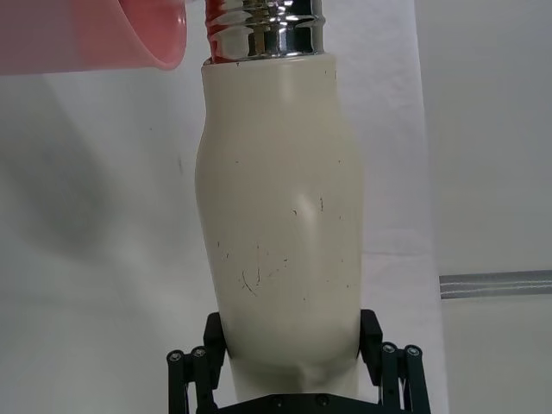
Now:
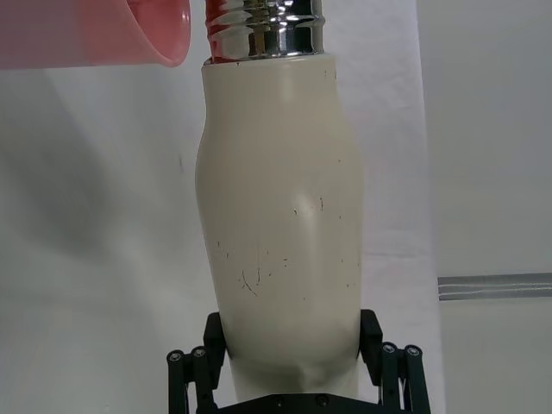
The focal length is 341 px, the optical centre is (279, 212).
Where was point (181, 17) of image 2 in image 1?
[177, 21]
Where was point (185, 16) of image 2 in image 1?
[180, 20]
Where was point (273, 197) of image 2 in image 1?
[267, 200]
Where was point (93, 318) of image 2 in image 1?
[93, 320]
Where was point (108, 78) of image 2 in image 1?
[106, 82]
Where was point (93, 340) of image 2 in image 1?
[93, 342]
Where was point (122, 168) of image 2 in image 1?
[121, 171]
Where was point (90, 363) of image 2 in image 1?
[91, 365]
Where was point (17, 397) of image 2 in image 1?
[18, 399]
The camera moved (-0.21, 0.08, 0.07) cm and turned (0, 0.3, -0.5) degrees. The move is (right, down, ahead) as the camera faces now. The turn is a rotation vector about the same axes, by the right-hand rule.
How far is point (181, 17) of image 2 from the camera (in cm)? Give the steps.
Same point in image 1: (177, 21)
Lens distortion: small
Without the rotation = (177, 21) rotated by (0, -0.3, 0.5) degrees = (177, 20)
Disparity in x = 177 - 181 = -4 px, too small to triangulate
Estimated depth ≈ 14.4 cm
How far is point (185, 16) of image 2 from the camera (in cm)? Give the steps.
Same point in image 1: (180, 20)
Lens distortion: small
Without the rotation = (180, 20) rotated by (0, -0.3, 0.5) degrees = (180, 19)
Disparity in x = 180 - 185 = -5 px, too small to triangulate
Estimated depth ≈ 14.5 cm
